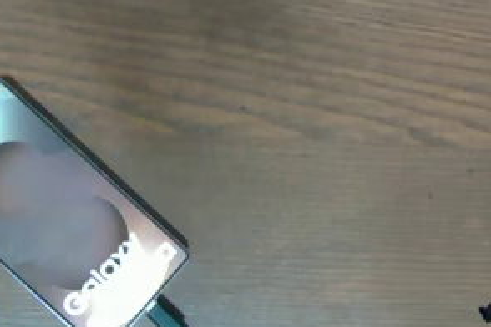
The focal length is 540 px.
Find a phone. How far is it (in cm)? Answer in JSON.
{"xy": [5, 169], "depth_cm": 32.9}
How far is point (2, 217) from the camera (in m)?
0.324
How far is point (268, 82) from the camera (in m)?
0.386
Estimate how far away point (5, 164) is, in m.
0.330
